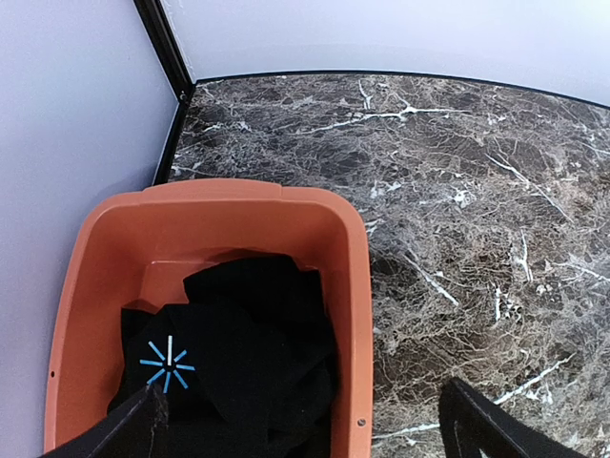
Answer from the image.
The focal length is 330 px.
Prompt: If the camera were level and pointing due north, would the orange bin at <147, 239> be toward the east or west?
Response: west

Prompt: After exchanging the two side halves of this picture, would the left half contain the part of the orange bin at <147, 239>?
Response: no

